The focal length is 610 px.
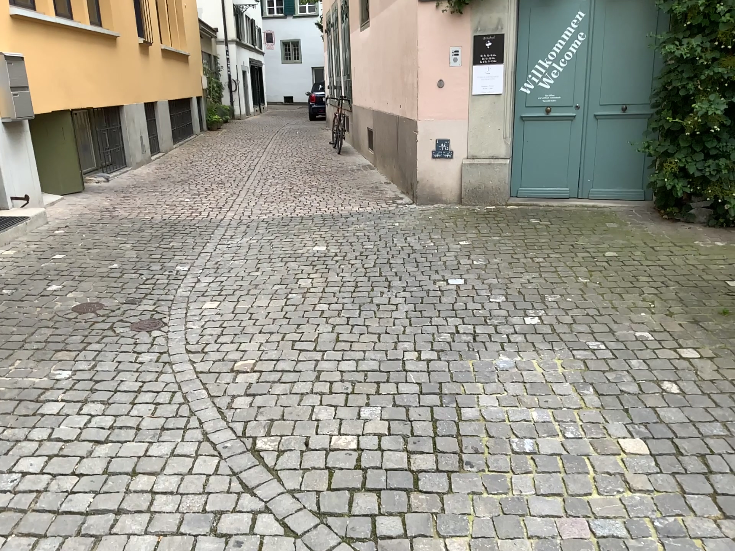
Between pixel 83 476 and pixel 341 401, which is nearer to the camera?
pixel 83 476

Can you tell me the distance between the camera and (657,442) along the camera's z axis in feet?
8.15

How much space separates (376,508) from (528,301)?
2.14m

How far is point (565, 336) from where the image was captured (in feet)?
11.3

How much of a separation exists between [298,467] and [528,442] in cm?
95

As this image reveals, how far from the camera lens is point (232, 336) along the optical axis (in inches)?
141

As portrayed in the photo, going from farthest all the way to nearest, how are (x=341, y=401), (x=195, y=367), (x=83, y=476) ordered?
(x=195, y=367) → (x=341, y=401) → (x=83, y=476)

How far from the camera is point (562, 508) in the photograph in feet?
7.08

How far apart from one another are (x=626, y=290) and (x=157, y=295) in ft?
10.4

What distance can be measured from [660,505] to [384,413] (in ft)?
3.73

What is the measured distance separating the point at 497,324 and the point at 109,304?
2.52m

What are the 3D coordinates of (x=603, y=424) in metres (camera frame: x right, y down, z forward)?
(1.03, 0.64, 2.61)

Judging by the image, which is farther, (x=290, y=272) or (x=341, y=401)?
(x=290, y=272)

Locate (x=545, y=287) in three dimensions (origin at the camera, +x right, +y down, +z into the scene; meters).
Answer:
(1.25, 0.08, 4.15)

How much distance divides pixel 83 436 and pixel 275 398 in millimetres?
834

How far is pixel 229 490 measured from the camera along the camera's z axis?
227 cm

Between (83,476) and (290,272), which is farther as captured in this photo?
(290,272)

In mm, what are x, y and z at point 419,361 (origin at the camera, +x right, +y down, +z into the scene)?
(304, 451, 3207)

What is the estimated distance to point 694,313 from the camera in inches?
144

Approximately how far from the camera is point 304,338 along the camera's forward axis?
3504mm

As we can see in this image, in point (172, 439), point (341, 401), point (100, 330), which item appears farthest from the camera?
point (100, 330)

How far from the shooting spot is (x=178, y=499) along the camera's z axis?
2221mm

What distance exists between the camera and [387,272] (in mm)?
4555
